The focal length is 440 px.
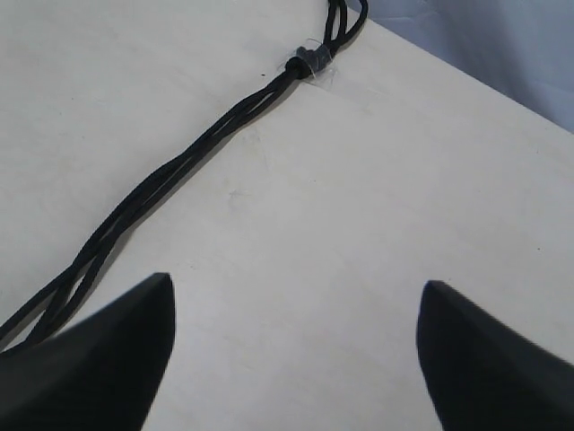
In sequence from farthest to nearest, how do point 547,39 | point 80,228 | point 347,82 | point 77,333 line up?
point 547,39
point 347,82
point 80,228
point 77,333

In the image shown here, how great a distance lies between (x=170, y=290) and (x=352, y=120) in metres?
0.345

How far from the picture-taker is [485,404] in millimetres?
84

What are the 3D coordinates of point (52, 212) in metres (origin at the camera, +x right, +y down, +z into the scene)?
(-0.179, 0.011, 0.342)

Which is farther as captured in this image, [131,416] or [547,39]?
[547,39]

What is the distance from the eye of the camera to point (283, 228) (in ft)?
1.193

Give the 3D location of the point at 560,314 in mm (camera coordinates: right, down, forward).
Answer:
(222, 95, 362)

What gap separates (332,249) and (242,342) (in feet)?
0.337

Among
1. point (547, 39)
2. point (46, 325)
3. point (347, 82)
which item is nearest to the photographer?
point (46, 325)

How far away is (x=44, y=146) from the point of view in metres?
0.369

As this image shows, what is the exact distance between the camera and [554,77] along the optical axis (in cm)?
69.0

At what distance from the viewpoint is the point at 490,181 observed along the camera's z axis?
41.9 cm

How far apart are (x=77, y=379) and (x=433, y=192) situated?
376mm

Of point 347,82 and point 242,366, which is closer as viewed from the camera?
point 242,366

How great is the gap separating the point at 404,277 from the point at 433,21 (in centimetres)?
58.0

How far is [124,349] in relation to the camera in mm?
88

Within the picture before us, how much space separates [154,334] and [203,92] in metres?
0.347

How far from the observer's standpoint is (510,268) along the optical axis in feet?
1.236

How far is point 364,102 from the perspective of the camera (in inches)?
17.57

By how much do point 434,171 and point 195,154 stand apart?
0.724 ft

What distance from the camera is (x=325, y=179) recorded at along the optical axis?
0.394m

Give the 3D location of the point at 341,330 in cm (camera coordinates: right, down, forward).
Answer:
(4.1, 9.9, 32.9)
